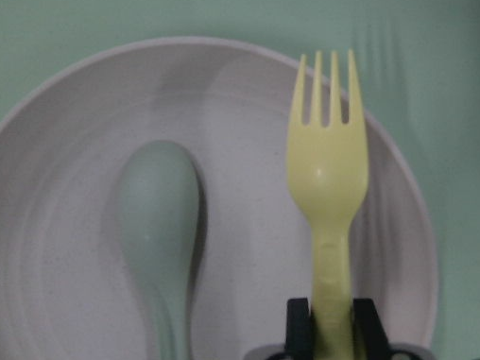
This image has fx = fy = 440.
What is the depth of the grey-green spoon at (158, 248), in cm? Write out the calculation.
Actual size: about 9.5 cm
Edges: (158, 141), (158, 347)
Apparent size = 347 - 141 = 206 px
Depth = focal length * actual size / apparent size = 440 * 9.5 / 206 = 20.3 cm
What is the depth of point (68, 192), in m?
0.192
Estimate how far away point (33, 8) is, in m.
0.197
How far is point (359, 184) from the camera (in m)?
0.158
